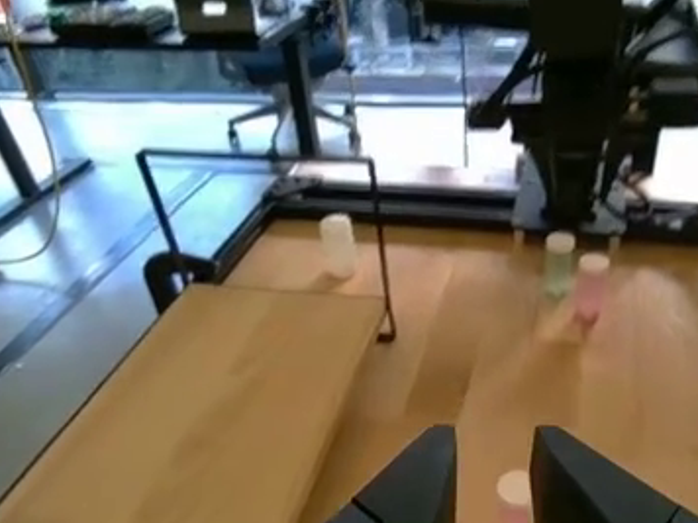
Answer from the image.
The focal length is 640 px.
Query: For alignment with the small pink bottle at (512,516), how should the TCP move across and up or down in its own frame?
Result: right 3.5 cm and down 17.8 cm
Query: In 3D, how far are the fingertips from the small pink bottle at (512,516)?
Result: 30.0 cm
